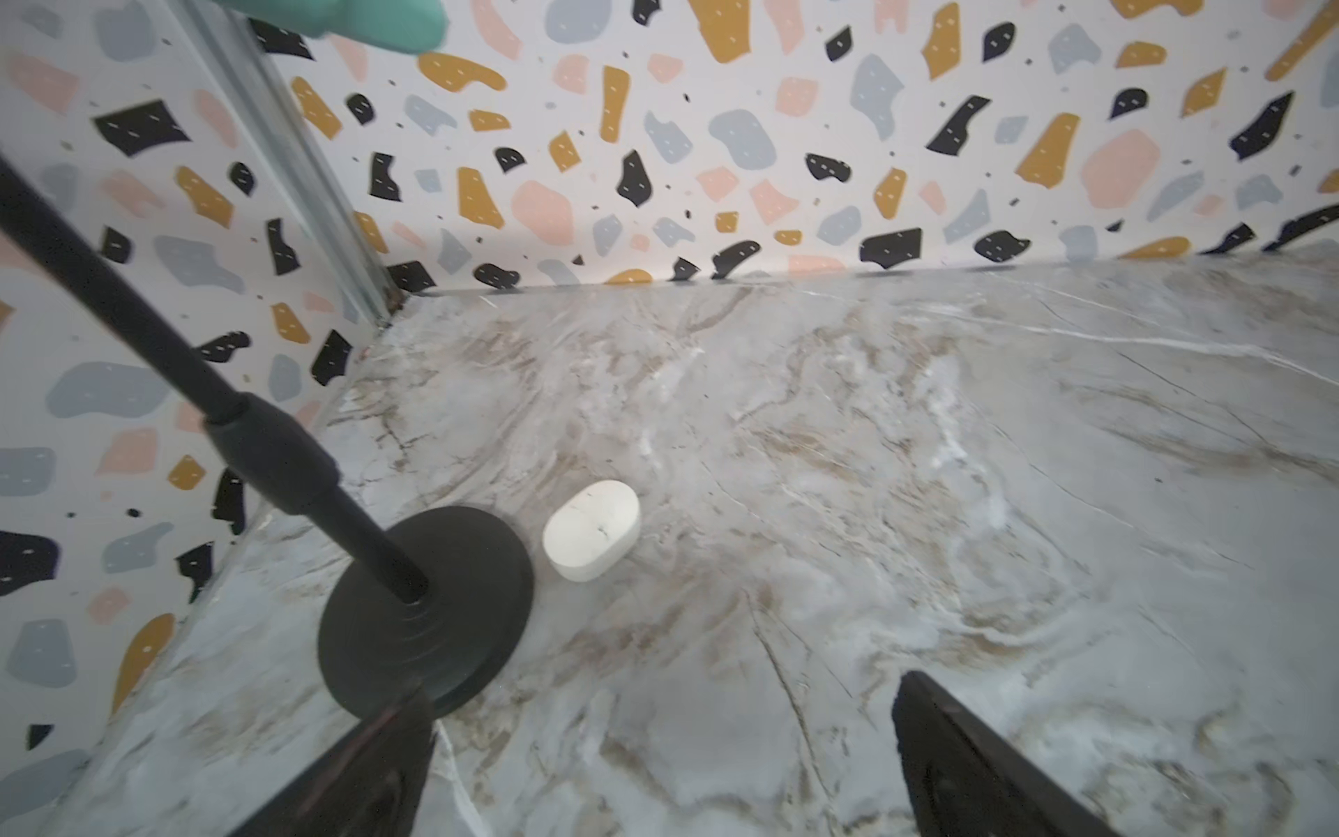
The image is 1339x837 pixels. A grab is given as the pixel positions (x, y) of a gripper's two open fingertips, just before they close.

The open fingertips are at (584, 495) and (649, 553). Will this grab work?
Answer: Yes

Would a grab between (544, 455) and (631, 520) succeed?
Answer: No

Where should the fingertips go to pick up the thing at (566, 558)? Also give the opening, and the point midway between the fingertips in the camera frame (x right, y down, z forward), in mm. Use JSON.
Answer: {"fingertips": [[536, 554], [660, 530]], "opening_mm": 75, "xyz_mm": [-37, 56, 279]}

